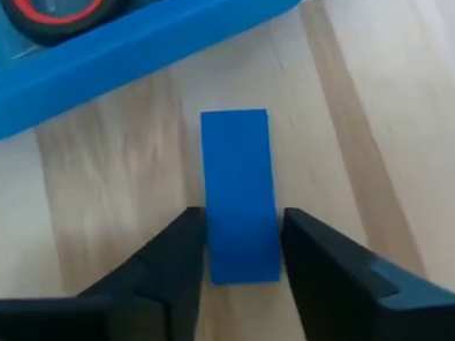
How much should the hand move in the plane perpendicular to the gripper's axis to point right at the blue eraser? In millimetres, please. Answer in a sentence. Jog 2 mm left and 14 mm up.
